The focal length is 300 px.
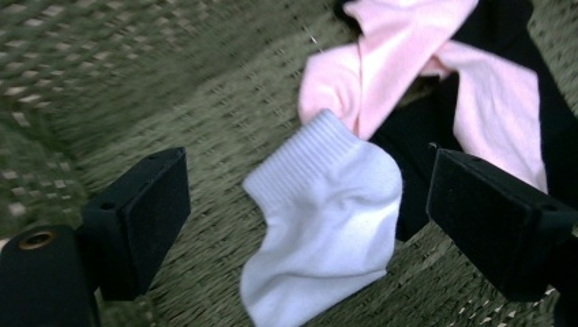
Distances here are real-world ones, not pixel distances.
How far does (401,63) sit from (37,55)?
212mm

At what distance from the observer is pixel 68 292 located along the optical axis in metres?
0.050

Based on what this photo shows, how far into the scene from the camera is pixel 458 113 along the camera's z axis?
0.171 m

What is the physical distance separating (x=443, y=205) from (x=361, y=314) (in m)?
0.128

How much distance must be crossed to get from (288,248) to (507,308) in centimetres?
16.0

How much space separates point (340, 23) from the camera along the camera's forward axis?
0.217 metres

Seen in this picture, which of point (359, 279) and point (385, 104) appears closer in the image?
point (359, 279)

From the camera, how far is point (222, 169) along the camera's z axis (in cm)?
19.8

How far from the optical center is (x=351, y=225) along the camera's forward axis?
0.498 feet

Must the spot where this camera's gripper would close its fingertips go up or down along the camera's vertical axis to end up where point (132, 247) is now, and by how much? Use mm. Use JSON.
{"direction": "down", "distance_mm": 17}

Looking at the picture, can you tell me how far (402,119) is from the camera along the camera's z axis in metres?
0.195

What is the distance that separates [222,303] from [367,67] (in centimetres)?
18.3

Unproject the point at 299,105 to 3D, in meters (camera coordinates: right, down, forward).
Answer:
(0.007, -0.039, 0.199)

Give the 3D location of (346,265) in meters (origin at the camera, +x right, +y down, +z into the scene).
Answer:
(0.029, 0.051, 0.149)

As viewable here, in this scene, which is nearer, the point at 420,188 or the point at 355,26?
the point at 420,188

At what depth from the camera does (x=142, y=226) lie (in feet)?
0.234

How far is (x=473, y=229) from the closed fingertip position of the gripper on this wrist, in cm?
5.4

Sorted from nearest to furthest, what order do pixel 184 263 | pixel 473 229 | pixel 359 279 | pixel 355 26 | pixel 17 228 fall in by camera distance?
pixel 473 229 → pixel 17 228 → pixel 359 279 → pixel 184 263 → pixel 355 26

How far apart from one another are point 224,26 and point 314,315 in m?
0.200

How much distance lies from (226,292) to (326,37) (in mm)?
188

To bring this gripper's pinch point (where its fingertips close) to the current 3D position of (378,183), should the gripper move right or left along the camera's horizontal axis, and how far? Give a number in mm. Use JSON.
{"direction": "right", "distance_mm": 37}

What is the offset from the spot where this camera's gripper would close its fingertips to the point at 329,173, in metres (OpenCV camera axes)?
(0.012, 0.004, 0.052)

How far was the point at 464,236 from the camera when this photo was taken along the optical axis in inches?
3.30

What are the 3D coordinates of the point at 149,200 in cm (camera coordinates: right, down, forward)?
(-3.5, 0.9, 7.5)

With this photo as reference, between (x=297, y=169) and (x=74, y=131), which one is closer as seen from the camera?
(x=297, y=169)

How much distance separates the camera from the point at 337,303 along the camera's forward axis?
19.0 cm

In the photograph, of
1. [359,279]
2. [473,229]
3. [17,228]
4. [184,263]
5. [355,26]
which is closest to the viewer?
[473,229]
